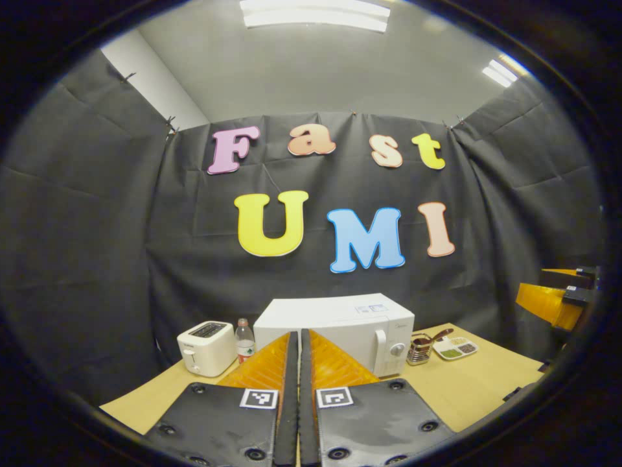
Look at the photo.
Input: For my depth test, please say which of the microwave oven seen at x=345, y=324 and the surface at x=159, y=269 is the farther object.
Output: The surface at x=159, y=269.
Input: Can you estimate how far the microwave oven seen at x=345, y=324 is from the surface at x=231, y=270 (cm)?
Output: 60.0 centimeters.
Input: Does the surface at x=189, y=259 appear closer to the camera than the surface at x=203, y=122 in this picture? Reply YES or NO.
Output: YES.
